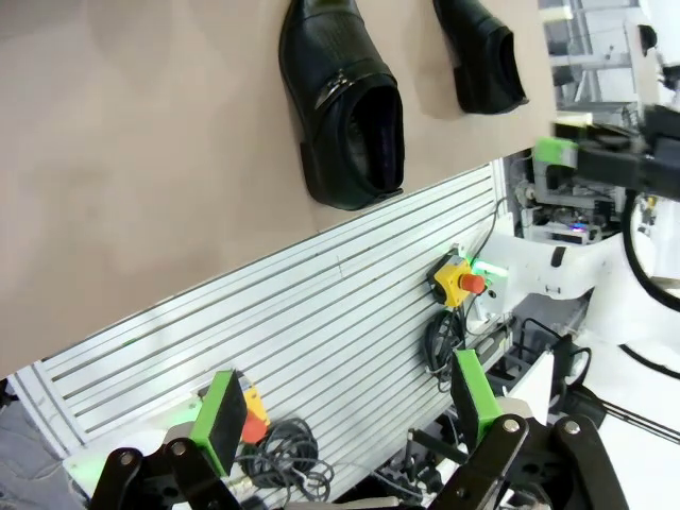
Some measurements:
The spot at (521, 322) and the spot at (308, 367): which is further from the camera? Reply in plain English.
Comparing the spot at (308, 367) and the spot at (521, 322), the more distant object is the spot at (521, 322).
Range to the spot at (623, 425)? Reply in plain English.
From the viewpoint of this photo, the spot at (623, 425) is 2.254m away.
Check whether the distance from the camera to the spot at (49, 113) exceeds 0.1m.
yes
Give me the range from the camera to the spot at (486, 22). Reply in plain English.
The spot at (486, 22) is at a depth of 0.444m.
